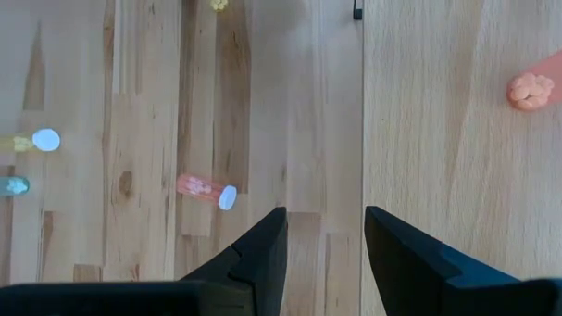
left or right: gripper position relative to the pink bottle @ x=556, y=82 in the image? Left
With the white cap @ x=227, y=199 as the goal, is the required motion of the pink bottle to the left or to the right in the image? Left
Relative to where the pink bottle is, is the white cap @ x=227, y=199 farther from the lens or closer to it? Farther
Which vertical direction in image space decreases the gripper's distance from the pink bottle? Up
Considering only the image's vertical axis, to reach the pink bottle, which way does the white cap @ x=227, y=199 need to move? Up
